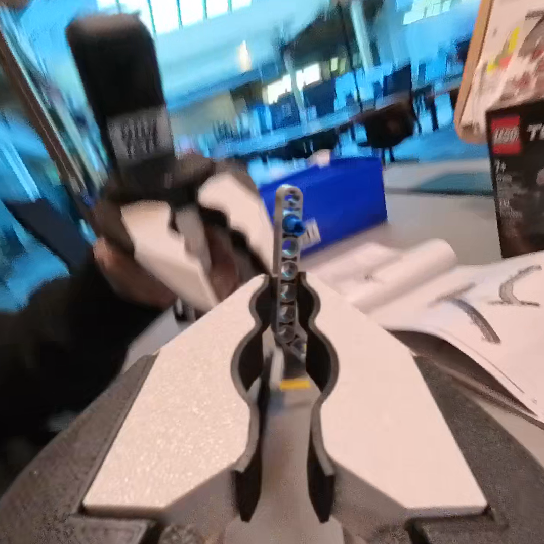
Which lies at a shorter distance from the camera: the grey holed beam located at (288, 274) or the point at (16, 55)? grey holed beam located at (288, 274)
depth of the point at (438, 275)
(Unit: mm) 408
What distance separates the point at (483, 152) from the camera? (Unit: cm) 380.9
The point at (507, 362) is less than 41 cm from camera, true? yes
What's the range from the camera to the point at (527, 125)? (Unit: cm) 33.2
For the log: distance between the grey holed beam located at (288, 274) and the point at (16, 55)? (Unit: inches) 230.1
